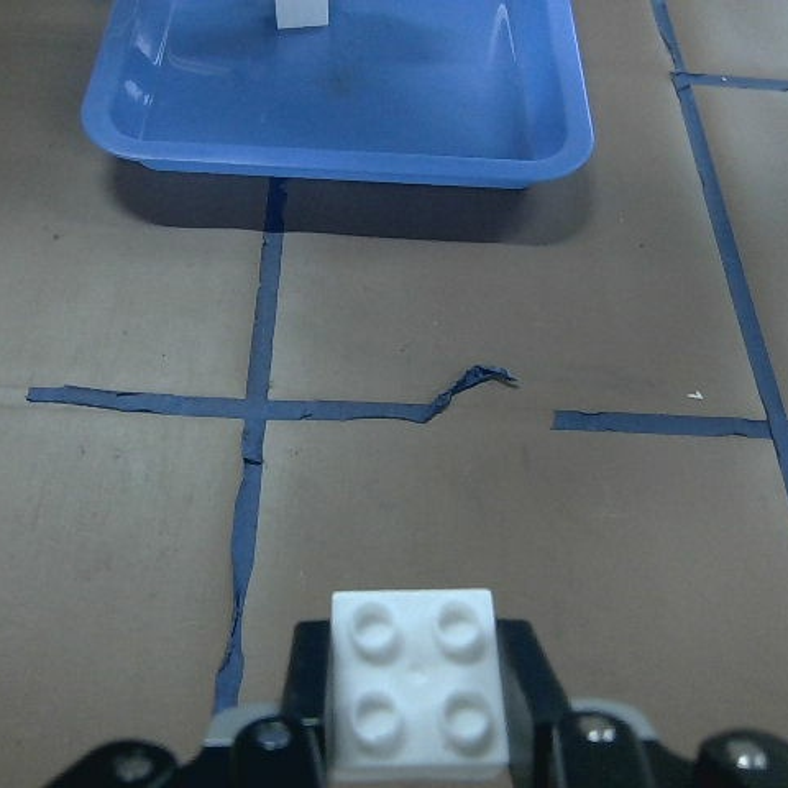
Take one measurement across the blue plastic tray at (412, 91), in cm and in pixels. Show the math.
Actual size ≈ 26.4 cm
Edges: (87, 94), (585, 94)
Size in pixels = 585 - 87 = 498 px
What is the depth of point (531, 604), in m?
0.31
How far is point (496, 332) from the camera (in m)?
0.37
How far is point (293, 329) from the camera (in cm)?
36.7
